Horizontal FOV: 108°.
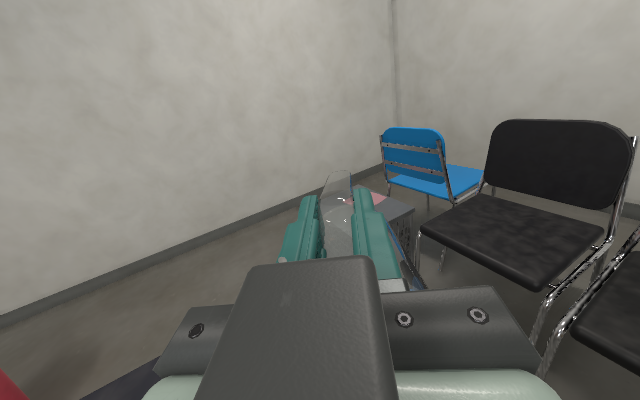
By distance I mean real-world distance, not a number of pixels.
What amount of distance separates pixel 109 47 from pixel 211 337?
2.232 metres

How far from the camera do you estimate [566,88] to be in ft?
4.947

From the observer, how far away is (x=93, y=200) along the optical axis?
5.661 ft

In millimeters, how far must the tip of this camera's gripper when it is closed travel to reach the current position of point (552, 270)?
907

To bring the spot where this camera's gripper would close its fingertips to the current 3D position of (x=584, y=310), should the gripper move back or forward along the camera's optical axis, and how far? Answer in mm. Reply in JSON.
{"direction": "forward", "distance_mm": 439}

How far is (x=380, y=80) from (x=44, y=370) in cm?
339.3

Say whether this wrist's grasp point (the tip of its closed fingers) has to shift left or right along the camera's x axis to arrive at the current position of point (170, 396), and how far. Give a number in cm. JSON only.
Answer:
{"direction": "left", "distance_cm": 4.8}

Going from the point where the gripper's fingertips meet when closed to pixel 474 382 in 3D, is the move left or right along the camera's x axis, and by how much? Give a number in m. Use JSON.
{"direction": "right", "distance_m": 0.019}

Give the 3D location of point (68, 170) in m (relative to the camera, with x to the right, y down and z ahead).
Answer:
(-1.730, -0.203, 1.613)

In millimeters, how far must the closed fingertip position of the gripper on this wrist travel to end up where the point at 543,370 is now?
948

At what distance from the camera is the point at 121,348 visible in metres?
1.344

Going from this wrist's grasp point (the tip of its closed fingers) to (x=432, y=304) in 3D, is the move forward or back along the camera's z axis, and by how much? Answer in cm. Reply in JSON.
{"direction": "back", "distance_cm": 9.4}

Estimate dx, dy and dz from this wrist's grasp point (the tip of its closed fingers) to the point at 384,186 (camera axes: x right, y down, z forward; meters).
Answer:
(0.690, -0.153, 2.394)

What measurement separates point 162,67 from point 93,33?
1.225 feet

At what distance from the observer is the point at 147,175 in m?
1.833

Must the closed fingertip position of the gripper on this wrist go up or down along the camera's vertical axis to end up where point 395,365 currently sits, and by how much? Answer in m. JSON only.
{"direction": "down", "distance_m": 0.031}

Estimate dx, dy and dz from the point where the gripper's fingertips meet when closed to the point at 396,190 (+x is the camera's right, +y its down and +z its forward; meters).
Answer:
(0.775, -0.104, 2.256)

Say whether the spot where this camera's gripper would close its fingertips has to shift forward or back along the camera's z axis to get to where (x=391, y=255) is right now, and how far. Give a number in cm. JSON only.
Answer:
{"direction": "back", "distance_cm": 6.4}

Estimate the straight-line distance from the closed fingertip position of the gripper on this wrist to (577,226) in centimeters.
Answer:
114.5

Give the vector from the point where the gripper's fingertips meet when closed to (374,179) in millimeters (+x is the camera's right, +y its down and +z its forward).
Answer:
(632, -249, 2613)
